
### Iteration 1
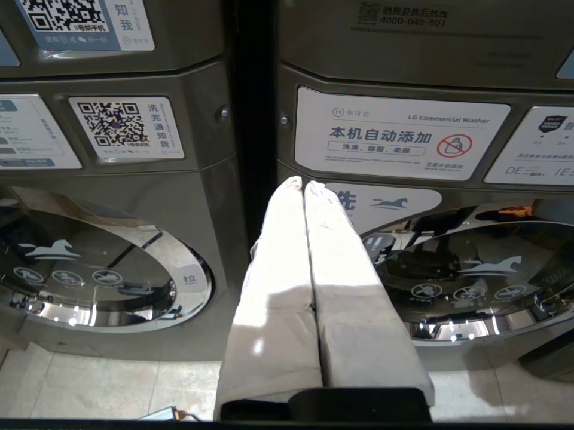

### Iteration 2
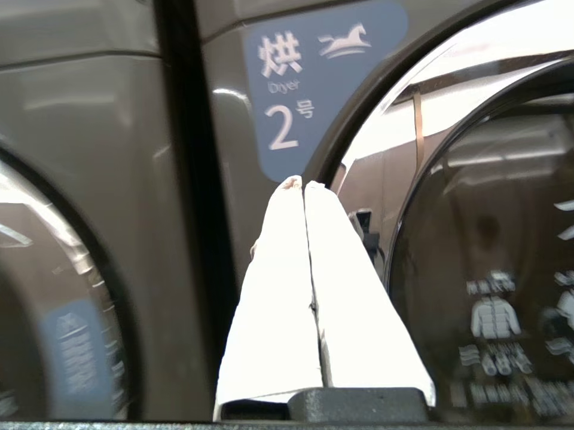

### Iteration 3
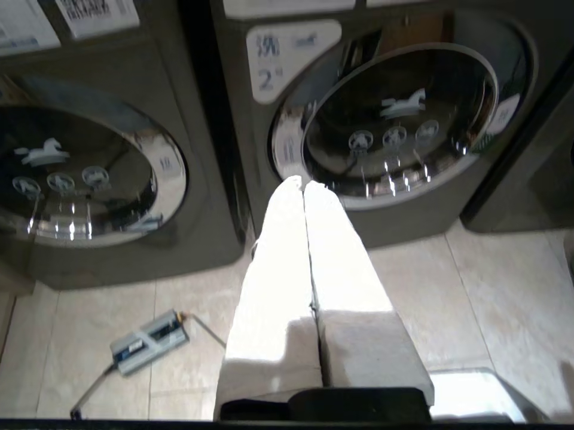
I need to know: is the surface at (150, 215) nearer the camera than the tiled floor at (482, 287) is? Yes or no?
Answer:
Yes.
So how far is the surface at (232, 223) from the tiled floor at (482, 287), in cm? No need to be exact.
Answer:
81 cm.
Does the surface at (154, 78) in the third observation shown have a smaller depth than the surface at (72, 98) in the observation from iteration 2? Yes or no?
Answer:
No.
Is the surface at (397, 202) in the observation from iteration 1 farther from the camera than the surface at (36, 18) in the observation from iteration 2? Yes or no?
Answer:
Yes.
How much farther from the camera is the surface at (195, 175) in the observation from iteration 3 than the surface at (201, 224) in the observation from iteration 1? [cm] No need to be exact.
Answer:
33 cm.
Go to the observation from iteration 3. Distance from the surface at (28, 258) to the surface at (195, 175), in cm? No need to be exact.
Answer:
57 cm.
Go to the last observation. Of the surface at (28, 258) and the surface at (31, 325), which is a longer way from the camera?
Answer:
The surface at (31, 325).
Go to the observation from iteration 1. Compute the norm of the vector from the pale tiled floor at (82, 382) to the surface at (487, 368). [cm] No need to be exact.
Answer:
118 cm.
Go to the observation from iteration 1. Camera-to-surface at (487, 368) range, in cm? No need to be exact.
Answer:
115 cm.
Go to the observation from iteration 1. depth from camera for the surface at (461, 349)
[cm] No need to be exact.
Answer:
95 cm.
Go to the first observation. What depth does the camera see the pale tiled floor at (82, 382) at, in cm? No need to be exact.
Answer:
112 cm.
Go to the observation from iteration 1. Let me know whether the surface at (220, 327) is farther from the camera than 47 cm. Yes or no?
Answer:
Yes.
